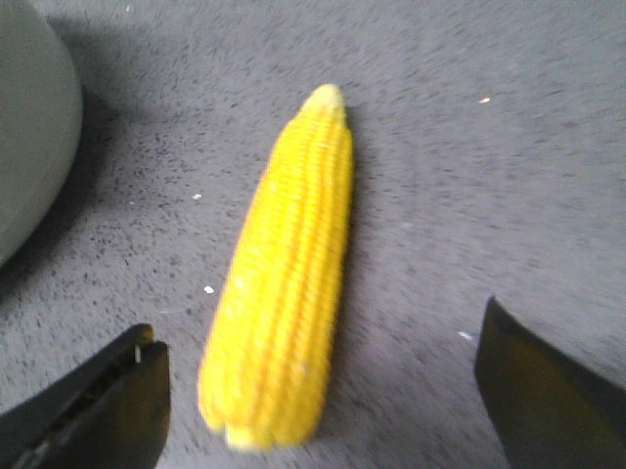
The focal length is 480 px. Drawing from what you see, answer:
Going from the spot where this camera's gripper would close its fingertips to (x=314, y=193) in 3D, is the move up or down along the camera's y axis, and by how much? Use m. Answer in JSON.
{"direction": "up", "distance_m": 0.045}

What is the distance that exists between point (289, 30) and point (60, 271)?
214 mm

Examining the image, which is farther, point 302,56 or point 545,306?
point 302,56

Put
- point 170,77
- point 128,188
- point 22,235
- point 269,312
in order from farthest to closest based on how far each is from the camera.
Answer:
point 170,77 > point 128,188 > point 22,235 > point 269,312

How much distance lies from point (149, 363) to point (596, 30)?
0.32 meters

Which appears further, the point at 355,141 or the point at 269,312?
the point at 355,141

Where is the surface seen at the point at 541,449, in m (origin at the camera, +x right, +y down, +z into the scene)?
(0.042, 0.041, 0.088)

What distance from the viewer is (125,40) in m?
0.36

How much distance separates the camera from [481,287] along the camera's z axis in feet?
0.75

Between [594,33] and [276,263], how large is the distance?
246mm

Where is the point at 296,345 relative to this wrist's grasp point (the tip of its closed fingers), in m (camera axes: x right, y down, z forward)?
(-0.008, 0.015, 0.070)

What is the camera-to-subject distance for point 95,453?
0.08m

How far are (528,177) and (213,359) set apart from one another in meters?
0.18

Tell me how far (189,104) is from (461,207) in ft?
0.61

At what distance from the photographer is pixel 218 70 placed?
328 mm

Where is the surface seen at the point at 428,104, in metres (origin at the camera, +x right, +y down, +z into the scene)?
(0.070, -0.071, 0.286)

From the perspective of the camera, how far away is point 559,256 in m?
0.23

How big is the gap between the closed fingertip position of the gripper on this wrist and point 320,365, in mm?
79

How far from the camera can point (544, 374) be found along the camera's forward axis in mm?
86

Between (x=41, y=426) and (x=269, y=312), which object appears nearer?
(x=41, y=426)

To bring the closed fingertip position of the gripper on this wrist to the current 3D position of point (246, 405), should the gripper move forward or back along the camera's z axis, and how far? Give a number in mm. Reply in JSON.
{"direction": "forward", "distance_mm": 62}

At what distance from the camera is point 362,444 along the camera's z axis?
0.20m

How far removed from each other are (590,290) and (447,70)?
0.498ft

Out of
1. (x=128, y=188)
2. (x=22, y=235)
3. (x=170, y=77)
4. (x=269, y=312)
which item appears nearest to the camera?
(x=269, y=312)

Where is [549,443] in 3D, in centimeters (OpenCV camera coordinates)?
(4.2, 3.9, 8.6)

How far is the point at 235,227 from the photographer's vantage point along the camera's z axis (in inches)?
10.45

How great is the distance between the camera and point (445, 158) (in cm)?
26.6
